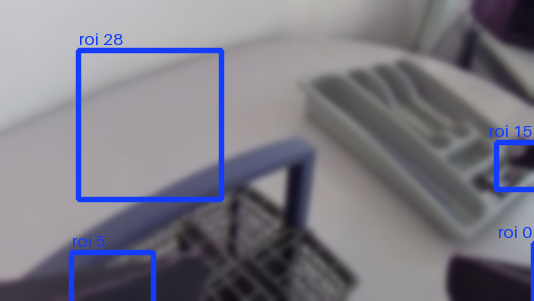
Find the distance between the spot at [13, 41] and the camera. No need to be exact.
Roughly 511 millimeters from the viewpoint.
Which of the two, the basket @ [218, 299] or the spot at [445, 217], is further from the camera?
The spot at [445, 217], I'd say.
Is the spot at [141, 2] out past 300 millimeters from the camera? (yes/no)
yes
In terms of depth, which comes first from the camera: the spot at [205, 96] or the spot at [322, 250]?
The spot at [322, 250] is in front.
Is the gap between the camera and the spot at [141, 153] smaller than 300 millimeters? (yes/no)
no
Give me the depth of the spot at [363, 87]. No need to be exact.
The spot at [363, 87] sits about 725 millimeters away.
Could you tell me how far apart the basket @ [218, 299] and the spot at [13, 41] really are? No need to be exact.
roughly 503 millimeters
